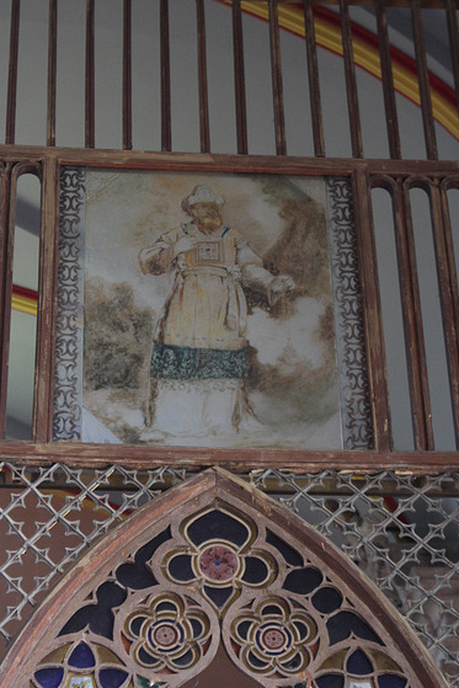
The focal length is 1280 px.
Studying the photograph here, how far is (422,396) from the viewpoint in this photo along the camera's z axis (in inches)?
245

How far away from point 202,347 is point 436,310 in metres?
4.50

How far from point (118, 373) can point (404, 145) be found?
414 centimetres

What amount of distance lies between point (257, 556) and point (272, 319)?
48.3 inches

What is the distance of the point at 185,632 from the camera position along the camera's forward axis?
5.68 meters

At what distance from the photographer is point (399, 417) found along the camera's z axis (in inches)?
425

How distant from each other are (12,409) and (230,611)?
693cm

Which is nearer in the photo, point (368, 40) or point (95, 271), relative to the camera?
point (95, 271)

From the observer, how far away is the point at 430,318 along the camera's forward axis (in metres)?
10.5

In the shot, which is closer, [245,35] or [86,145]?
[86,145]

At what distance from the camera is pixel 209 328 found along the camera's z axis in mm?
6362

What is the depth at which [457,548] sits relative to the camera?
10359 millimetres

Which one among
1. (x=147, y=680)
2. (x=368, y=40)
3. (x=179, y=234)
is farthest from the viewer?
(x=368, y=40)

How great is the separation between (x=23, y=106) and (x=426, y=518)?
16.2 ft

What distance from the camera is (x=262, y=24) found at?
29.0 feet

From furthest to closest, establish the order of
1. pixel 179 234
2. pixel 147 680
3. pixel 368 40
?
pixel 368 40 → pixel 179 234 → pixel 147 680

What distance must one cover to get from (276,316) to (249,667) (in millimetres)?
1754

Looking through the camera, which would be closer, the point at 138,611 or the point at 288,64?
the point at 138,611

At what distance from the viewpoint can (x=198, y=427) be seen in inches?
241

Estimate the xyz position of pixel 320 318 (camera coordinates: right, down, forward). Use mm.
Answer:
(456, -129, 6436)

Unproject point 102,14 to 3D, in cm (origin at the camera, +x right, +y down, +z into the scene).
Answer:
(-87, -226, 880)

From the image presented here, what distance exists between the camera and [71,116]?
9490 mm

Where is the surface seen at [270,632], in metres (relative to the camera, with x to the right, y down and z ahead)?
(0.18, 1.28, 5.74)
